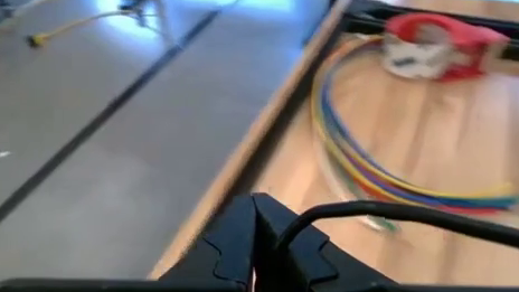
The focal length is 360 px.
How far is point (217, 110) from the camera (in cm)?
178.5
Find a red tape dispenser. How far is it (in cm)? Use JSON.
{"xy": [441, 49], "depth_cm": 46.7}
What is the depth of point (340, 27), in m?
0.585
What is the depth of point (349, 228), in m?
0.360
